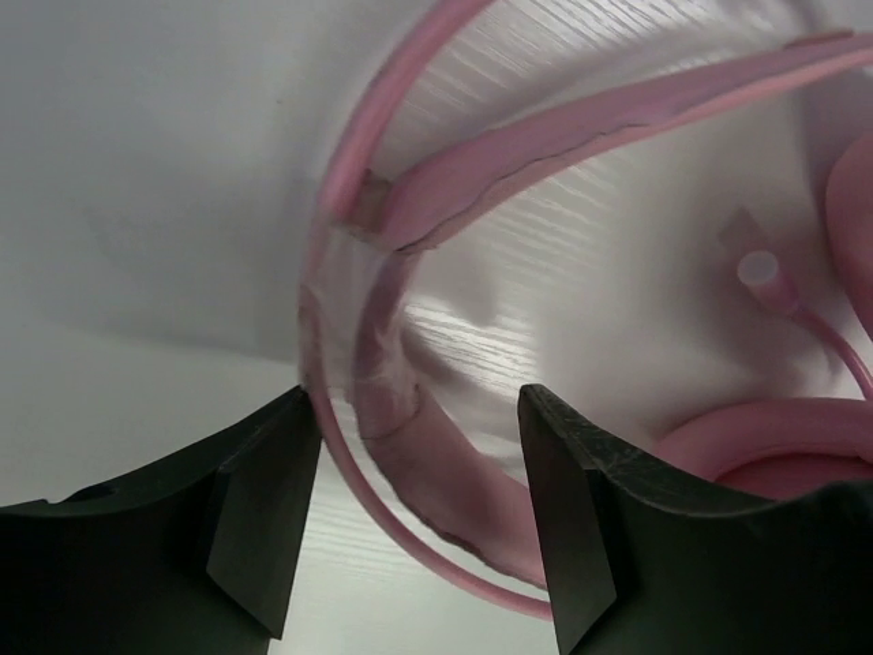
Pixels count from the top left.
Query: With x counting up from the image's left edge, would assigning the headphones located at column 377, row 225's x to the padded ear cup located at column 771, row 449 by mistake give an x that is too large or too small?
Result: Too small
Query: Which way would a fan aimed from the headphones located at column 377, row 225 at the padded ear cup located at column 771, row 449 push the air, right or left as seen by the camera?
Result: Right
